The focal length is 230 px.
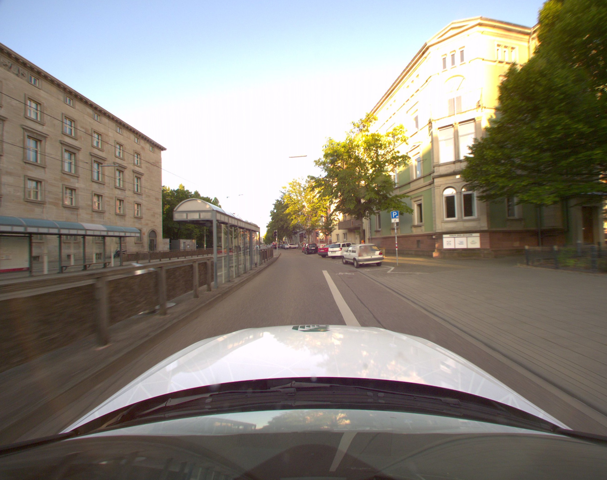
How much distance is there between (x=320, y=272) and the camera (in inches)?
485

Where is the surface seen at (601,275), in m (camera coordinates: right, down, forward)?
(9.57, 1.19, 7.40)

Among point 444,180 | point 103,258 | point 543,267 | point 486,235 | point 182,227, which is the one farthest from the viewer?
point 182,227

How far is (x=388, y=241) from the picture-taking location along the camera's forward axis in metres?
23.7

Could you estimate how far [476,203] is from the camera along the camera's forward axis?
14.9 metres

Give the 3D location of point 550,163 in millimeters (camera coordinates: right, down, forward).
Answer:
(11721, -3580, 10983)

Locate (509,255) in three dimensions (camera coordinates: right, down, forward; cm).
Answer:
(1335, 108, 1500)

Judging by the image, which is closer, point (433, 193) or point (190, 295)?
point (190, 295)

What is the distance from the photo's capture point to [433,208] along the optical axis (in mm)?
17316

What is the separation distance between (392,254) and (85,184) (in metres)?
37.8

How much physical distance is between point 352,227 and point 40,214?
34.4 meters

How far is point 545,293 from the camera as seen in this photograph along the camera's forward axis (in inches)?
225

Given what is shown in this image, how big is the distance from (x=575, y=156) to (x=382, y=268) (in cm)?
835

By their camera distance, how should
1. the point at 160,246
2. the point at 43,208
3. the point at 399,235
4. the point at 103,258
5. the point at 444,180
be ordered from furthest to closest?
1. the point at 160,246
2. the point at 103,258
3. the point at 43,208
4. the point at 399,235
5. the point at 444,180

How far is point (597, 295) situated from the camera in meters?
5.33

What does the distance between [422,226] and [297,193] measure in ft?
84.8

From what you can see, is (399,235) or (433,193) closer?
(433,193)

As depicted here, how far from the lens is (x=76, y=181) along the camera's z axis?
90.9 ft

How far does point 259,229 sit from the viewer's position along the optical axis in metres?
15.4

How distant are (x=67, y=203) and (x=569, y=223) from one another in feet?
156

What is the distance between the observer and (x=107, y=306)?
3293 mm

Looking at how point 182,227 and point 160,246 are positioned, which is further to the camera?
point 182,227

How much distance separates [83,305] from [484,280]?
10100 mm
